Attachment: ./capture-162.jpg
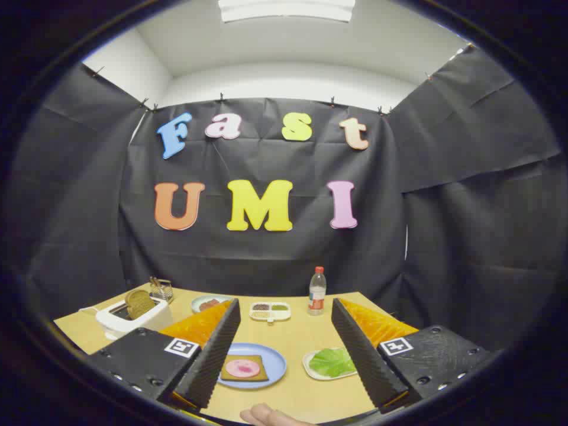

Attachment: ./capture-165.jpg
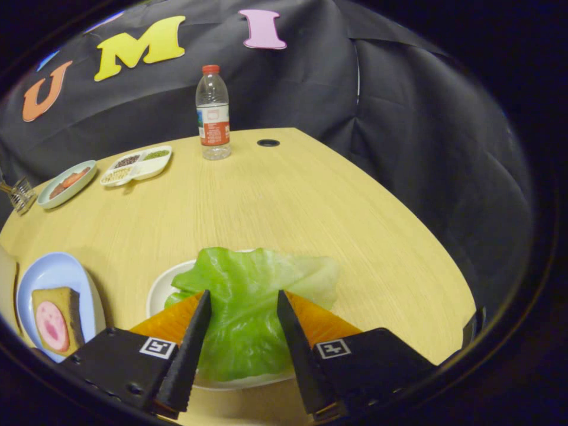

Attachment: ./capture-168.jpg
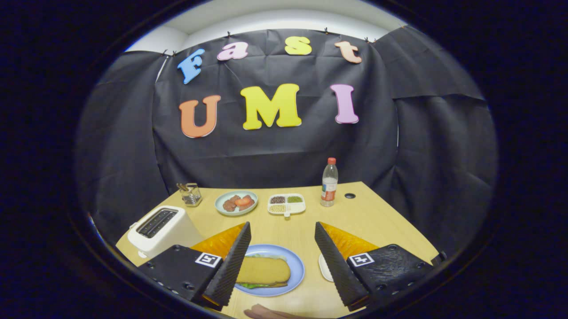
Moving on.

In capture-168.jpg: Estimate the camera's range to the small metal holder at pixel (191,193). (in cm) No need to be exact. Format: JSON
{"result_cm": 55}
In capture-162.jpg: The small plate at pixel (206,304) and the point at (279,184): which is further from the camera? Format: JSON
{"result": "point at (279,184)"}
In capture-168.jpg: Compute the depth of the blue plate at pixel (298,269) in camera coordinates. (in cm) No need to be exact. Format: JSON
{"result_cm": 25}
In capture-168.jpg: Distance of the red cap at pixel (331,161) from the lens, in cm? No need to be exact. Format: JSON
{"result_cm": 52}
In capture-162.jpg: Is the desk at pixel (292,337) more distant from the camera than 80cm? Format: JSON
{"result": false}
